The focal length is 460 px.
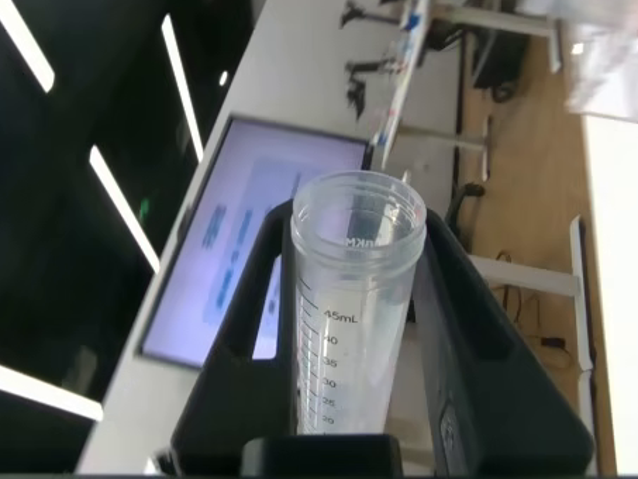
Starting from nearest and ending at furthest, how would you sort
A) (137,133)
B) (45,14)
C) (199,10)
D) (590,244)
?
(590,244) → (45,14) → (137,133) → (199,10)

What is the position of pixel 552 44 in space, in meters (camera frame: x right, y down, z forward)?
(1.178, -0.983, 2.283)

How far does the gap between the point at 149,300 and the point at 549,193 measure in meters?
2.41

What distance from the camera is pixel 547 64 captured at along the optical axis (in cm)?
240.7

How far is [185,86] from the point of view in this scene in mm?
5305

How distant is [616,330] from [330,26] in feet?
14.41

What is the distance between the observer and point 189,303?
9.407 feet

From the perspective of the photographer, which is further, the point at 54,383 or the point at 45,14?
the point at 54,383

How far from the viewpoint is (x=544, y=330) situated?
1883mm

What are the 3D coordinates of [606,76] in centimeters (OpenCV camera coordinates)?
(17.0, -9.6, 26.8)

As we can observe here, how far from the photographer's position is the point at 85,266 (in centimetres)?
461.7

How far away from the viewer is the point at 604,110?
0.28 metres

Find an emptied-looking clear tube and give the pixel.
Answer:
(349,316)

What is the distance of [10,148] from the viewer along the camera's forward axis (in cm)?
371.6

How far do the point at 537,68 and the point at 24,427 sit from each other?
4960 millimetres

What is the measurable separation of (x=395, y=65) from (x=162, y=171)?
302.8 centimetres

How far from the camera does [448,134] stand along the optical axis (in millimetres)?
3145

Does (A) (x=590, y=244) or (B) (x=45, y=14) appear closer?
(A) (x=590, y=244)
